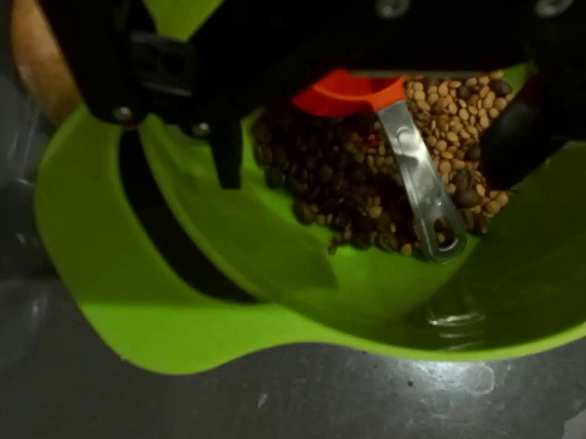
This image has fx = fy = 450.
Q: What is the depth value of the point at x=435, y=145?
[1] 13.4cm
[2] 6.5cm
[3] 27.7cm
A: 3
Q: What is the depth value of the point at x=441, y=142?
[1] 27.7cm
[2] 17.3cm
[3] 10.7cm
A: 1
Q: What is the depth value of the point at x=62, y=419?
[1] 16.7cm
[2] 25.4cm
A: 2
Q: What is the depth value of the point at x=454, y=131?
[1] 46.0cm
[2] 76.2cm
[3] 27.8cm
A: 3
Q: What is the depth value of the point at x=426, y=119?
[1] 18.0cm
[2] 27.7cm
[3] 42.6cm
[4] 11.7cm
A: 2
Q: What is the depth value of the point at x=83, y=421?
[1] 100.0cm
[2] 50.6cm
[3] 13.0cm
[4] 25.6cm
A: 4
